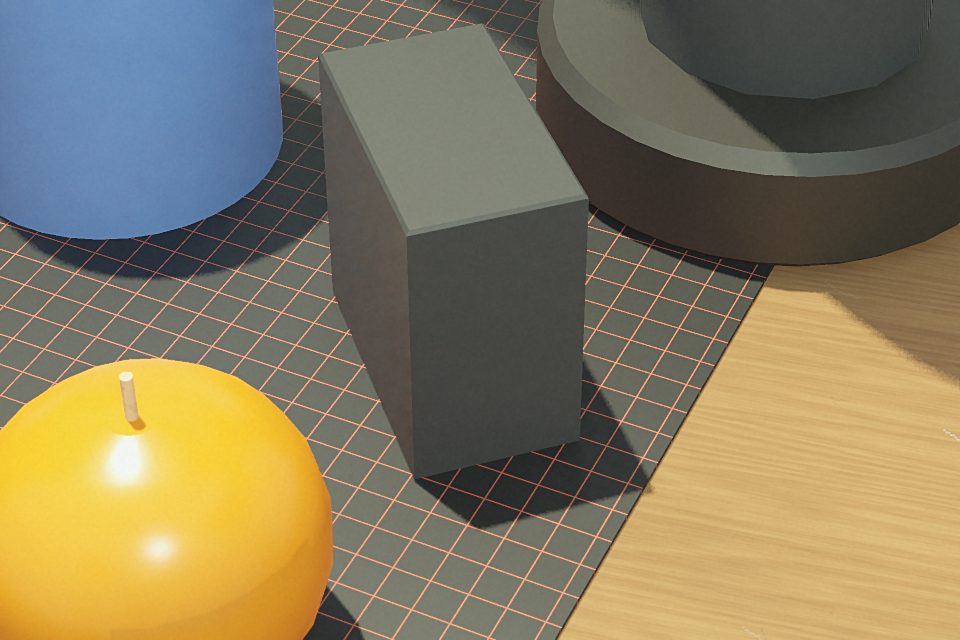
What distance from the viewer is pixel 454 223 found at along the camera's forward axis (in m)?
0.436

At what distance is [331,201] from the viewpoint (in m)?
0.505

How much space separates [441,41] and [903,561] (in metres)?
0.154

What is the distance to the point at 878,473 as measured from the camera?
1.585ft

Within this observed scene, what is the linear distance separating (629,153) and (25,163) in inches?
5.88

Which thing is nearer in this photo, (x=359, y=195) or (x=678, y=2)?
(x=359, y=195)

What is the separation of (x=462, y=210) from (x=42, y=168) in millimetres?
141

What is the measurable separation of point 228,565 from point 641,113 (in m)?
0.185

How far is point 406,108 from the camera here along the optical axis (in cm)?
46.6

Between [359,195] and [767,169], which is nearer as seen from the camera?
[359,195]

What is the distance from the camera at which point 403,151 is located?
0.454 m

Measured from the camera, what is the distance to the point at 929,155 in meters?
0.518

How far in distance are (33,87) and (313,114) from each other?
0.093 m

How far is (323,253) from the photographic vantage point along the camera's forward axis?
54.0cm

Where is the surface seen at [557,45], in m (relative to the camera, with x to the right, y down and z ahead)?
(0.020, -0.070, 0.549)

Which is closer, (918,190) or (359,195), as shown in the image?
(359,195)

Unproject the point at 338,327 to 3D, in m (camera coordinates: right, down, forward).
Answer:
(-0.034, 0.002, 0.519)

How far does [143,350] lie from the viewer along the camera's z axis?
1.683ft

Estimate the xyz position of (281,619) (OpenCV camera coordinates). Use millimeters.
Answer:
(-37, 56, 403)

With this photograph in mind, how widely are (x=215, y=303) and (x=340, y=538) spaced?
0.086 m

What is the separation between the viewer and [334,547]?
465mm
